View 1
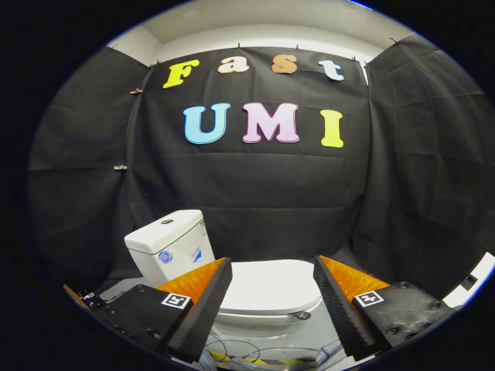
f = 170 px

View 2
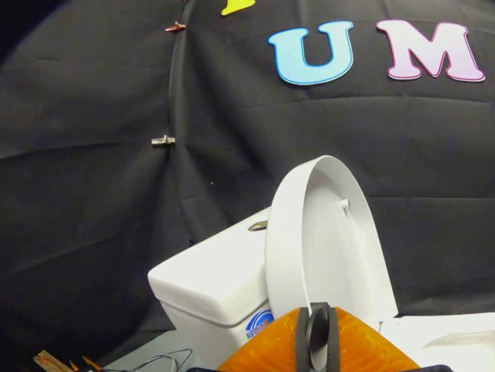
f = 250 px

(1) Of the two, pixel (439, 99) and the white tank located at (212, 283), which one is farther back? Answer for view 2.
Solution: pixel (439, 99)
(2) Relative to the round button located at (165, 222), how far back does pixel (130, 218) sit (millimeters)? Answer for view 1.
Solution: 481
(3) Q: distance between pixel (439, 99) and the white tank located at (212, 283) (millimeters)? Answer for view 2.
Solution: 862
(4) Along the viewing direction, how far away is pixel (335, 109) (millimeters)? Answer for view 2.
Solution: 757
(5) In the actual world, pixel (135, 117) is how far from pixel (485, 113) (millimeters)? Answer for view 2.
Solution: 1291
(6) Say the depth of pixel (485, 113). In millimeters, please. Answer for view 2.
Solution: 505
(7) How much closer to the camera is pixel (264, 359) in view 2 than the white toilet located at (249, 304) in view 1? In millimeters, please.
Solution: 309
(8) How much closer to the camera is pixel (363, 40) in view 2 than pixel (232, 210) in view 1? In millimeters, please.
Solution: 359
